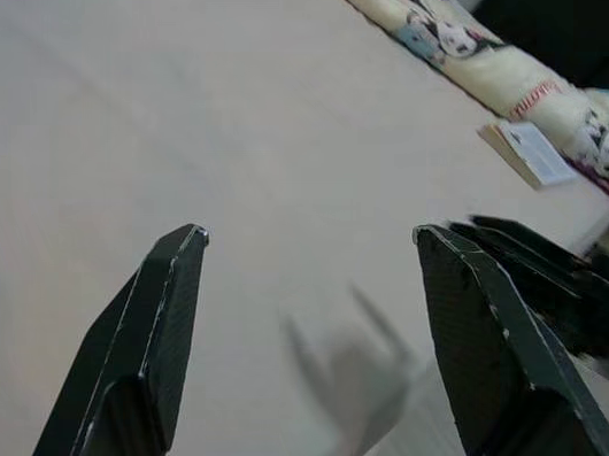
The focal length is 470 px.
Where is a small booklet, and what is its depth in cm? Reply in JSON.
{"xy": [532, 152], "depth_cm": 78.9}
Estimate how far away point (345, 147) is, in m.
0.515
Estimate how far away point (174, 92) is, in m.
0.435
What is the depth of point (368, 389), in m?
0.286
